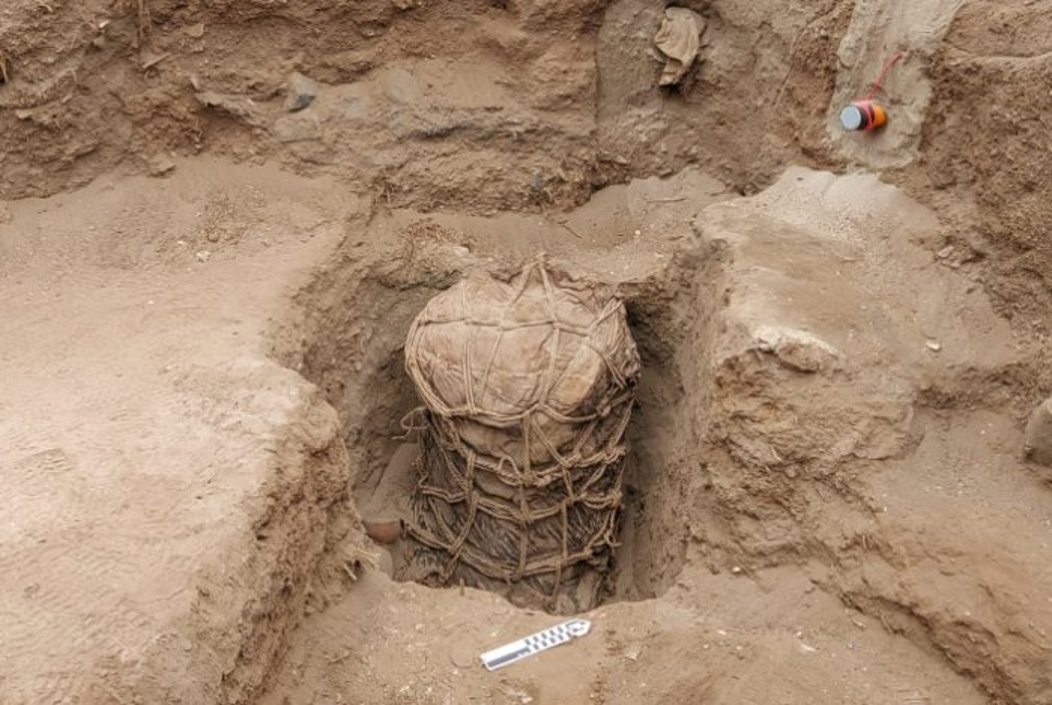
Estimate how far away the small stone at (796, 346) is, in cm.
300.4
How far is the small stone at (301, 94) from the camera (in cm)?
421.1
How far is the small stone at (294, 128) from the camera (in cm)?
422.7
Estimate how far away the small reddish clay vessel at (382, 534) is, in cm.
389.3
